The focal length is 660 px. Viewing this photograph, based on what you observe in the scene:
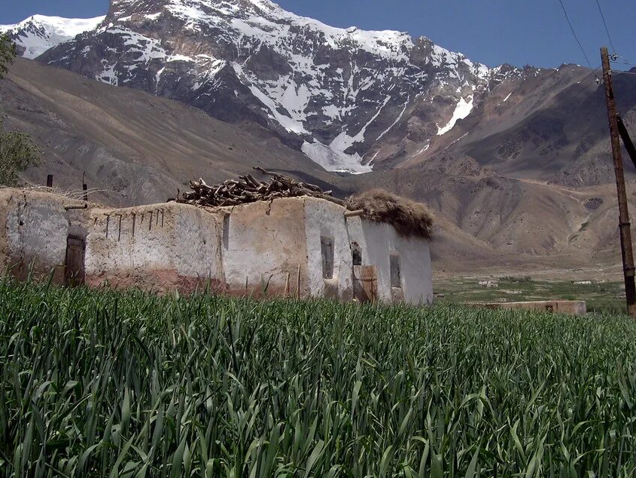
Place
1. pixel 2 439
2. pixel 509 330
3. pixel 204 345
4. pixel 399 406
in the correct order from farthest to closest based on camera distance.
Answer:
pixel 509 330 > pixel 204 345 > pixel 399 406 > pixel 2 439

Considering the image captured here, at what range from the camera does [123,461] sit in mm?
2454

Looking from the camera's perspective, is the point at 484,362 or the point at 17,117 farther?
the point at 17,117

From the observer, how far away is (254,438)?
99.7 inches

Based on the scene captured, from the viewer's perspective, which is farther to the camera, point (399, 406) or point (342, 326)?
point (342, 326)

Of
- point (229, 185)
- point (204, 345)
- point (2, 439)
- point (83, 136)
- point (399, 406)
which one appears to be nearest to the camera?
point (2, 439)

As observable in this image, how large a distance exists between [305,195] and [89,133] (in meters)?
64.1

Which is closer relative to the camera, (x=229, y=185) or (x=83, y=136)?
(x=229, y=185)

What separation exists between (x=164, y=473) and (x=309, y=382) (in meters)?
1.63

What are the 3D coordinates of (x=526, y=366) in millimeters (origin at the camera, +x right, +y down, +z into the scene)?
(1417, 867, 4452)

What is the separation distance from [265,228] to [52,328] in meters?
8.18

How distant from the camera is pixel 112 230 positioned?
451 inches

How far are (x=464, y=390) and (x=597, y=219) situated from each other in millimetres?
81939

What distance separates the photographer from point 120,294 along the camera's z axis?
770 centimetres

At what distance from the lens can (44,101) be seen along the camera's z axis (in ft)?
239

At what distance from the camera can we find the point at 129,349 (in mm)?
3478

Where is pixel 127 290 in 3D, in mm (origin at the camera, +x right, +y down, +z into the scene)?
(-2644, 714, 9234)

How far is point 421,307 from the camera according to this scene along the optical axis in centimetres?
1183

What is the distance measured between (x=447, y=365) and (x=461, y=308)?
7751 millimetres

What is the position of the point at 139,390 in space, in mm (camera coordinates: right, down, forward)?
(-795, 676, 2975)

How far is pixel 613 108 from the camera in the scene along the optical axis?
49.6 ft

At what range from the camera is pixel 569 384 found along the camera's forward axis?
3984 millimetres

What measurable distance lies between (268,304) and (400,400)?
416 centimetres
